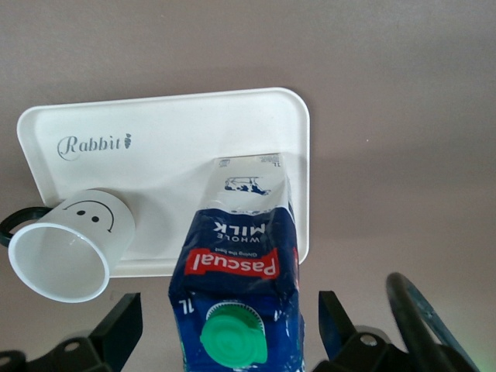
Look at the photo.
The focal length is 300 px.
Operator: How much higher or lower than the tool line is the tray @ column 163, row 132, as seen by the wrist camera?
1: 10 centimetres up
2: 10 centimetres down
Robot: 1: 10 centimetres up
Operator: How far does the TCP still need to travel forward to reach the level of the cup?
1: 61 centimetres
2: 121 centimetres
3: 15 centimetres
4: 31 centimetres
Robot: 3: 15 centimetres
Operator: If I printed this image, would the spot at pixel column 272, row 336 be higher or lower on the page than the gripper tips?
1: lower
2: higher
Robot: 1: lower
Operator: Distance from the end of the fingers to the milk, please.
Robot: 1 centimetre.
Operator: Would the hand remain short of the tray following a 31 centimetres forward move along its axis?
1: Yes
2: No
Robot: 2: No
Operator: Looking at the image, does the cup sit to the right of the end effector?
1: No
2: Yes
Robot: 1: No
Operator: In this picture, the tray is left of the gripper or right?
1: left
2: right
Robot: 1: left
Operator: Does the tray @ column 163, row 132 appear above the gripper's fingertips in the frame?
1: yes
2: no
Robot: 1: yes
